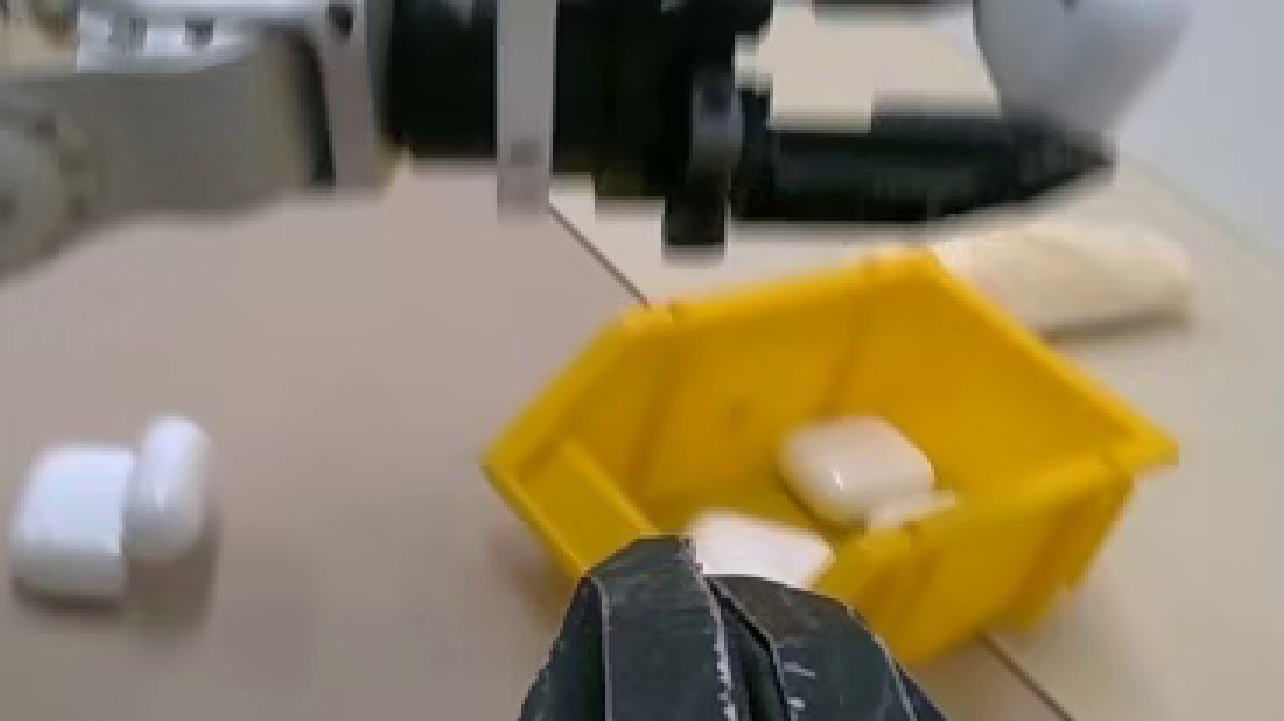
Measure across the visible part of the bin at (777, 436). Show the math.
Physical size ≈ 15.4 cm
Edge pixels: (624, 320), (1027, 627)
Apparent size = √((1027 - 624)² + (627 - 320)²) = 507 px
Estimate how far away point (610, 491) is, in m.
0.381
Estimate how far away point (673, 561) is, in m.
0.084
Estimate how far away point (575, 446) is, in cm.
39.6
